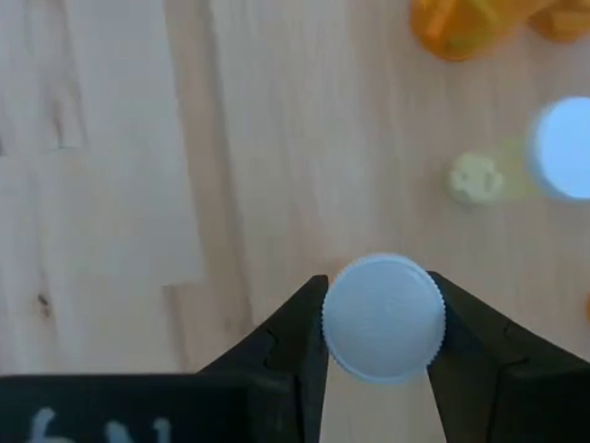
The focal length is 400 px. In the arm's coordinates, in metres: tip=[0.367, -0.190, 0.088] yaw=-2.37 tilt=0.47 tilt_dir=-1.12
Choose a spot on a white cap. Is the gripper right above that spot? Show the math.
White cap: at (384, 309)
Where the gripper would land: (369, 291)
Offset right in the picture ≈ -0.003 m
Offset up in the picture ≈ -0.001 m
Picture right, in the arm's axes = (cos(yaw), sin(yaw)) = (cos(-2.37), sin(-2.37)) = (-0.717, -0.697)
Picture up, in the arm's axes = (-sin(yaw), cos(yaw)) = (0.697, -0.717)
Move = offset right × picture right + offset up × picture up = -0.003 × (-0.717, -0.697) + (-0.001) × (0.697, -0.717) = (0.001, 0.003) m
New position = tip + move = (0.367, -0.190) + (0.001, 0.003) = (0.368, -0.187) m
Distance to move = √(0.001² + 0.003²) = 0.003 m
Lined up (within 0.02 m)? 0.003 < 0.02, so yes
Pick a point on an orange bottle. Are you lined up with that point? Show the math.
Orange bottle: at (457, 26)
Where the gripper would land: (369, 291)
Offset right in the picture ≈ 0.038 m
Offset up in the picture ≈ 0.092 m
Picture right, in the arm's axes = (cos(yaw), sin(yaw)) = (cos(-2.37), sin(-2.37)) = (-0.717, -0.697)
Picture up, in the arm's axes = (-sin(yaw), cos(yaw)) = (0.697, -0.717)
Move = offset right × picture right + offset up × picture up = 0.038 × (-0.717, -0.697) + 0.092 × (0.697, -0.717) = (0.037, -0.092) m
New position = tip + move = (0.367, -0.190) + (0.037, -0.092) = (0.404, -0.282) m
Distance to move = √(0.037² + (-0.092)²) = 0.099 m
Lined up (within 0.02 m)? 0.099 ≥ 0.02, so no
